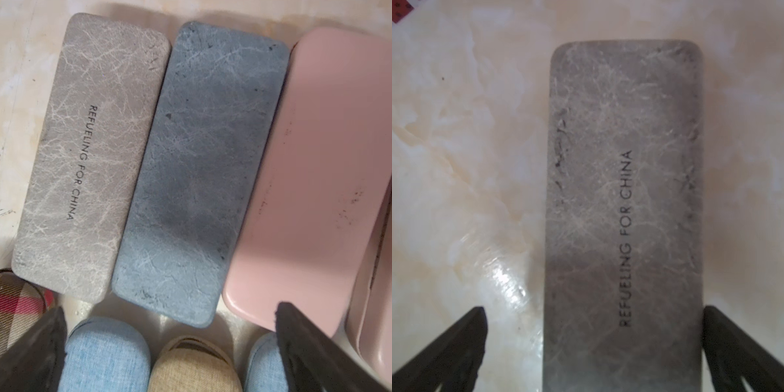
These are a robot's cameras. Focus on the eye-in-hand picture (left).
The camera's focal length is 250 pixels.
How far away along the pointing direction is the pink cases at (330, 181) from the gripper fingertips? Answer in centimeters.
Roughly 7.0 cm
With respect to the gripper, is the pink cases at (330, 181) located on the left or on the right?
Right
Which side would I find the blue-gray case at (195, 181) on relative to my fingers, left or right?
Right
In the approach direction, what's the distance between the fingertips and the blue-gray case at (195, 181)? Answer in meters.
Roughly 0.073 m
